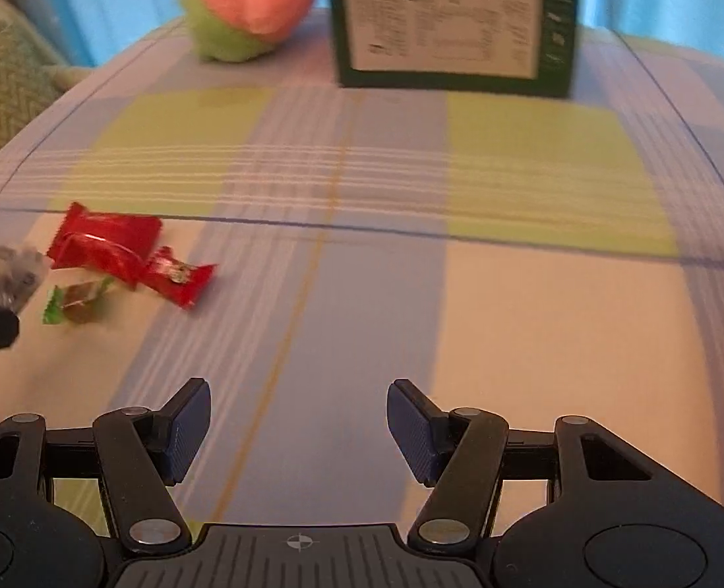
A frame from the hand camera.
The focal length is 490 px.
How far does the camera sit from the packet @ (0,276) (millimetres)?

Approximately 184 millimetres

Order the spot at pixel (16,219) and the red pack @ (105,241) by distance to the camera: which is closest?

The red pack @ (105,241)

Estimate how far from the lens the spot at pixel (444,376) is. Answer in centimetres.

Approximately 22.1 centimetres

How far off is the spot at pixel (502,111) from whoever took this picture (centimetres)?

Approximately 36.2 centimetres

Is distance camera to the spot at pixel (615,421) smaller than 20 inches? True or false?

True

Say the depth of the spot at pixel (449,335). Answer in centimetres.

Approximately 23.4 centimetres

